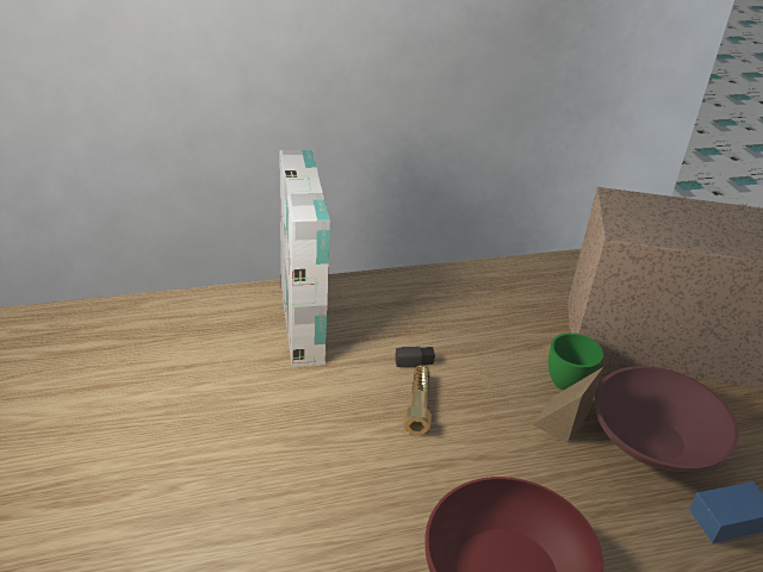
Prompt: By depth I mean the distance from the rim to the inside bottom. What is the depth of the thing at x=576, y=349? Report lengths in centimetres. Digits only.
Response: 4

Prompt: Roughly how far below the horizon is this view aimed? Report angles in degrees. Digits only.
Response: 37

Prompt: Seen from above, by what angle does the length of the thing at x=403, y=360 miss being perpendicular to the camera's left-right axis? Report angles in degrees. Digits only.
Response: 80

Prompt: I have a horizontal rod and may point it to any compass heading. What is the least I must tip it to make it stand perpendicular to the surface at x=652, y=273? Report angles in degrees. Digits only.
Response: 0

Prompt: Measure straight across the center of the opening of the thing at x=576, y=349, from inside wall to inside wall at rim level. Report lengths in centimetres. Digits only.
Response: 5

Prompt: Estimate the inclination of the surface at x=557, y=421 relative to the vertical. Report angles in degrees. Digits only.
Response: 0

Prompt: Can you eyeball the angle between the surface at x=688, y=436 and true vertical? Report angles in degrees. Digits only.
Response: 60

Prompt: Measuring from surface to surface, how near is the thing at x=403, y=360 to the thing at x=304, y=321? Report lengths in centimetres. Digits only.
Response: 7

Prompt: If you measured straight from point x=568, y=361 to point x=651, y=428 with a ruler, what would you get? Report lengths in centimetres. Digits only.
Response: 11

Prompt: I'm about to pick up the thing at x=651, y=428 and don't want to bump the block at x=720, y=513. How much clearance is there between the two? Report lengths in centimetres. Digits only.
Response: 2

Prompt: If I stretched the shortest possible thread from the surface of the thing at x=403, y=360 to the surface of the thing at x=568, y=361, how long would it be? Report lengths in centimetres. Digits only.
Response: 11

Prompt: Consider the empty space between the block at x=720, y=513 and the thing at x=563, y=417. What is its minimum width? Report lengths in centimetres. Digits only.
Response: 12

